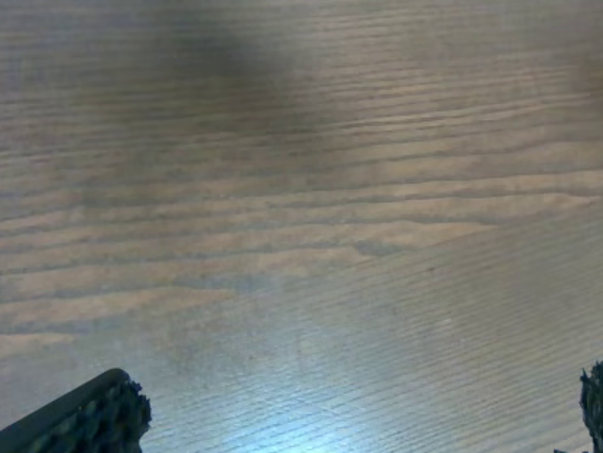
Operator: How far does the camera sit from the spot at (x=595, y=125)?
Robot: Around 35.5 cm
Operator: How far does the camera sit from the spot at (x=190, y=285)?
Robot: Around 28.2 cm
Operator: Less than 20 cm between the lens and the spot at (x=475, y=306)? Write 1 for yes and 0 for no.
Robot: 0
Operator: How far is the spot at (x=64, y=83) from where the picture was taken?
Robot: Around 28.6 cm
